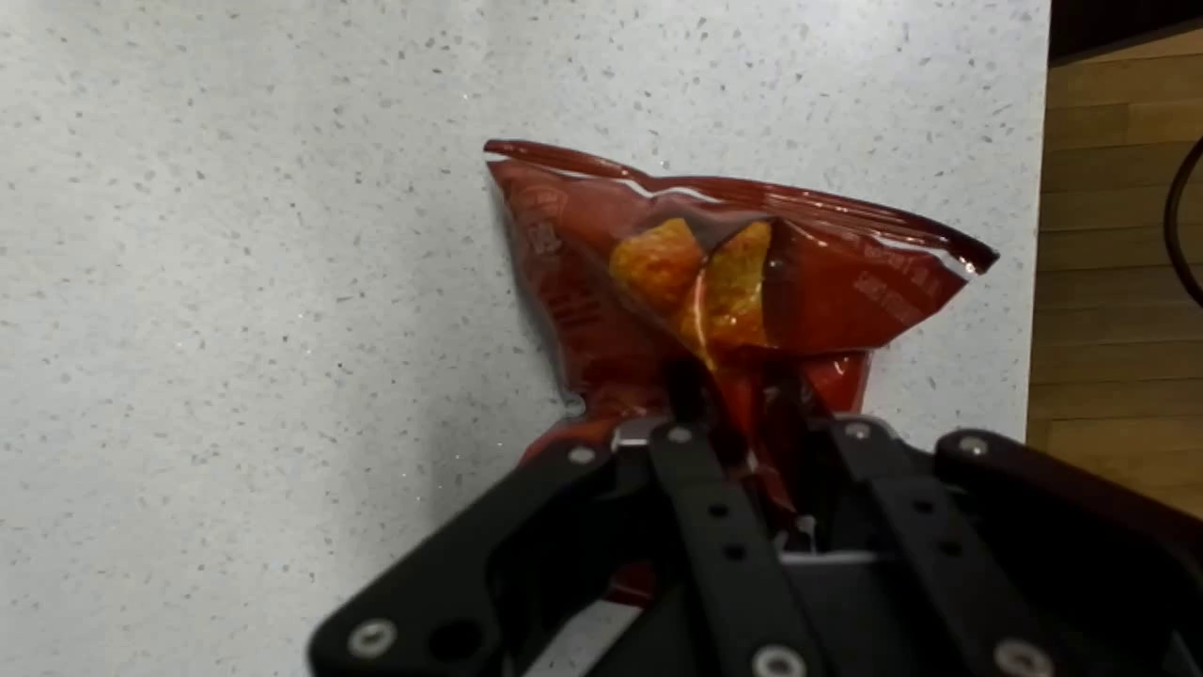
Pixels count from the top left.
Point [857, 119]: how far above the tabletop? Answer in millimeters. Approx. 0 mm.
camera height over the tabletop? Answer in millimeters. Approx. 220 mm.
